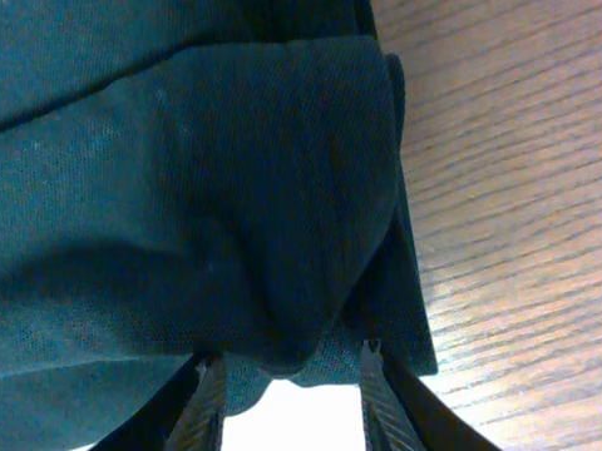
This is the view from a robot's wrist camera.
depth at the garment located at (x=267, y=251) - 9.8 cm
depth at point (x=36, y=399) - 13.1 cm
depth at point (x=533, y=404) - 13.5 cm
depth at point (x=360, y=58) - 8.8 cm
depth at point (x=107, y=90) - 10.5 cm
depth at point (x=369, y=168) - 9.1 cm
